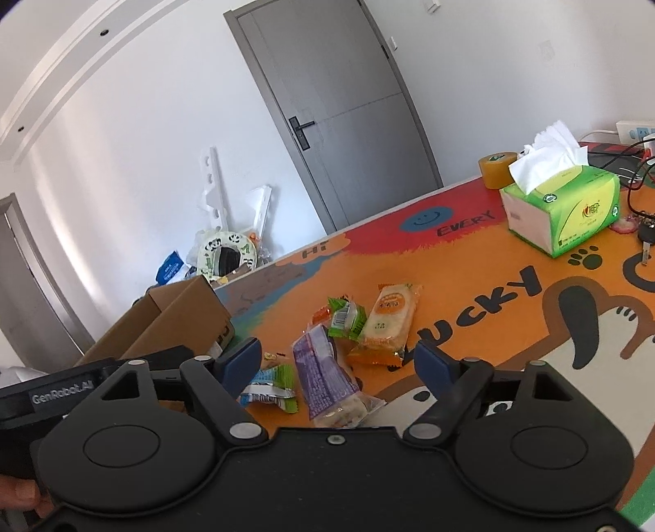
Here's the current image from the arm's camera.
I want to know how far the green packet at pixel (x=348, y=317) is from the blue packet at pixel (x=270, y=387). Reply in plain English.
Close to 95 mm.
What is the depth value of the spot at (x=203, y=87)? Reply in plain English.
1591 mm.
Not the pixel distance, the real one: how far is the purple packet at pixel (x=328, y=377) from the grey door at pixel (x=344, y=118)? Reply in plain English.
1863 mm
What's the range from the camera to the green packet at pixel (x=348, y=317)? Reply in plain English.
Somewhere near 282 mm.
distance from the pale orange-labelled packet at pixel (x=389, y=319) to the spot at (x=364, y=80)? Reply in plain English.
Estimated: 1885 mm.
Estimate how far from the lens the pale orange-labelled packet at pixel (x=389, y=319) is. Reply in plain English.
Around 265 mm.
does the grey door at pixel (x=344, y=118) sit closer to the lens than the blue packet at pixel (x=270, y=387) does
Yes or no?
no
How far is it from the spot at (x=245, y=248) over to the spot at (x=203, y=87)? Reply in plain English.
It comes to 1121 mm.
